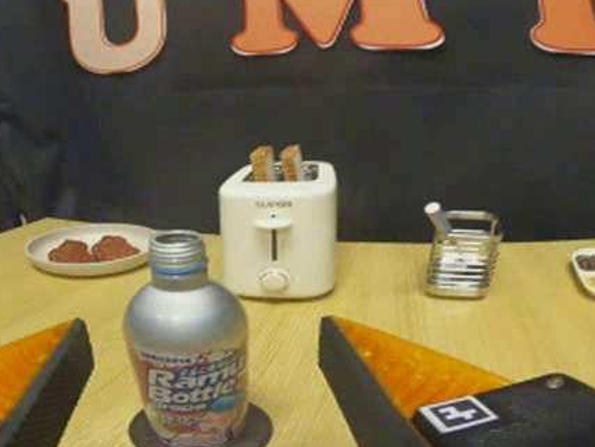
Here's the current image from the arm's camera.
Operator: Tell me the distance between the camera and the metal rack at 462,254. In millimetres, please. A rough figure will do.
Robot: 485
Operator: Tell me the distance between the camera and the plate at 89,250. In millimetres, please. A rough figure will do.
Robot: 674
Operator: Tell me the distance between the camera and the spot at 207,52. In millimetres, please. A rough figure will do.
Robot: 833
Operator: Tell me the distance between the camera and the silver bottle at 186,342. In millimetres, please. A rough figure will do.
Robot: 219
